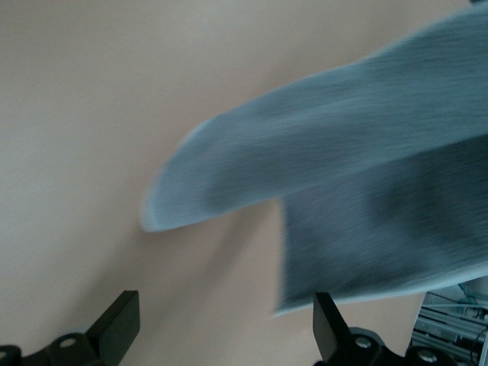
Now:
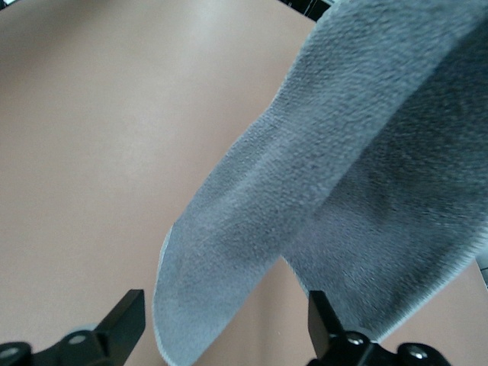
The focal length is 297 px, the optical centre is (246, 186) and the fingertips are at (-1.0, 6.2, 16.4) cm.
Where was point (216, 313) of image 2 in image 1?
[202, 204]
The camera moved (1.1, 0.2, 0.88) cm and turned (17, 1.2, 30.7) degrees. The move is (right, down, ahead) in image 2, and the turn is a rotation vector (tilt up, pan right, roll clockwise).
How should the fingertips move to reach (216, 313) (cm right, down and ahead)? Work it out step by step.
In image 1: (202, 204)
Lens distortion: small
Without the rotation = (202, 204) rotated by (-17, -1.2, -30.7) degrees = (233, 317)
Disparity in x = 233 − 216 = 17 px
Pixels from centre = 233 − 246 = -13 px
Depth = (focal length × move right − pixels from centre × move ahead) ÷ disparity = (297 × 1.1 − (-13) × 0.88) ÷ 17 = (326.7 − (-11.44)) ÷ 17 = 338.14 ÷ 17 = 19.9 cm
Right of the camera = (x − centre x) × depth ÷ focal length = (216 − 246) × 19.9 ÷ 297 = -2.0 cm
Down from the camera = (y − centre y) × depth ÷ focal length = (313 − 186) × 19.9 ÷ 297 = 8.5 cm
Offset = (right, down, depth) − fingertips = (-2.0, 8.5, 19.9) − (-1.0, 6.2, 16.4) = (-1.0, 2.3, 3.5) cm
Between the fingers? no
